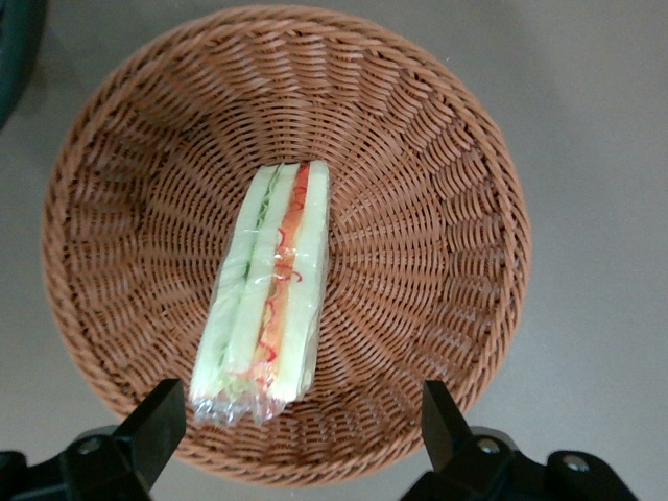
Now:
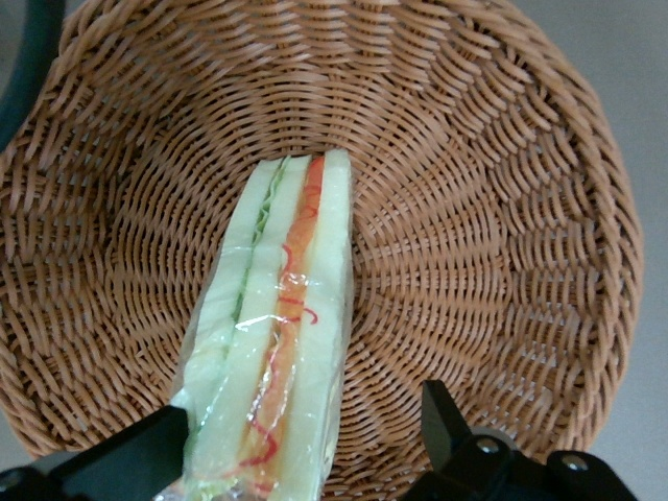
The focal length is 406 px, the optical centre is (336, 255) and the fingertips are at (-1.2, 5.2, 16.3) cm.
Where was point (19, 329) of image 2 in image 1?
[79, 290]
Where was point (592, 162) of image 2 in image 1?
[495, 174]
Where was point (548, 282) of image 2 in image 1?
[471, 259]
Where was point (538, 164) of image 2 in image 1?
[463, 173]
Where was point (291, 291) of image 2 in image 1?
[284, 260]
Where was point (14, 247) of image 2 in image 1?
[76, 228]
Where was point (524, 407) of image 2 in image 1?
[453, 351]
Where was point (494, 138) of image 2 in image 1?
[434, 153]
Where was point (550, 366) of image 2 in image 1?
[471, 321]
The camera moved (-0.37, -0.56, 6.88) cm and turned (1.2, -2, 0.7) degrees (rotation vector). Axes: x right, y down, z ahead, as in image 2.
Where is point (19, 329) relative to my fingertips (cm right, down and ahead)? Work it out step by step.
Match in image 1: (79, 290)
Lens distortion: small
With the camera's turn undone = (79, 290) rotated by (-1.2, 2, -0.7) degrees = (98, 301)
Shift in x = 98 - 19 = 79 px
Pixels from centre = 98 - 336 = -238 px
Depth = (focal length × move right - pixels from centre × move ahead) / shift = (406 × (-0.37) - (-238) × 6.88) / 79 = (-150.22 - (-1637.44)) / 79 = 1487.22 / 79 = 18.8 cm
Right of the camera = (x - centre x) × depth / focal length = (19 - 336) × 18.8 / 406 = -14.7 cm
Down from the camera = (y - centre y) × depth / focal length = (329 - 255) × 18.8 / 406 = 3.4 cm
Offset = (right, down, depth) - fingertips = (-14.7, 3.4, 18.8) - (-1.2, 5.2, 16.3) = (-13.5, -1.8, 2.5) cm
Between the fingers? no
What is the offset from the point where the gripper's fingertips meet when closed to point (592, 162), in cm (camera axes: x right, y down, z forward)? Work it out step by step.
Match in image 1: (495, 174)
Lens distortion: small
With the camera's turn undone = (495, 174) rotated by (-1.2, 2, -0.7) degrees = (510, 180)
Shift in x = 510 - 592 = -82 px
Pixels from centre = 510 - 336 = 174 px
Depth = (focal length × move right - pixels from centre × move ahead) / shift = (406 × (-0.37) - 174 × 6.88) / (-82) = (-150.22 - 1197.12) / (-82) = -1347.34 / (-82) = 16.4 cm
Right of the camera = (x - centre x) × depth / focal length = (592 - 336) × 16.4 / 406 = 10.3 cm
Down from the camera = (y - centre y) × depth / focal length = (162 - 255) × 16.4 / 406 = -3.8 cm
Offset = (right, down, depth) - fingertips = (10.3, -3.8, 16.4) - (-1.2, 5.2, 16.3) = (11.5, -9.0, 0.1) cm
Between the fingers? no
